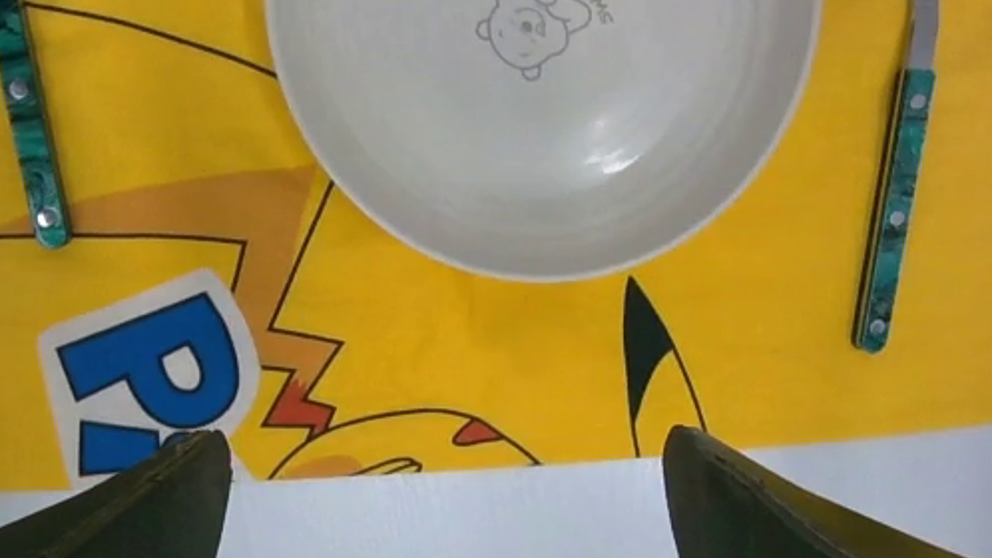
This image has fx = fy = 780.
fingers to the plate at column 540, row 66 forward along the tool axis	19 cm
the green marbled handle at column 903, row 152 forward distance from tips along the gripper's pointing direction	18 cm
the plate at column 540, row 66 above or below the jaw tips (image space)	above
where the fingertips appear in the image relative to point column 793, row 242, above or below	below
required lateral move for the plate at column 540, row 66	right
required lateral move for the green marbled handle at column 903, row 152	right
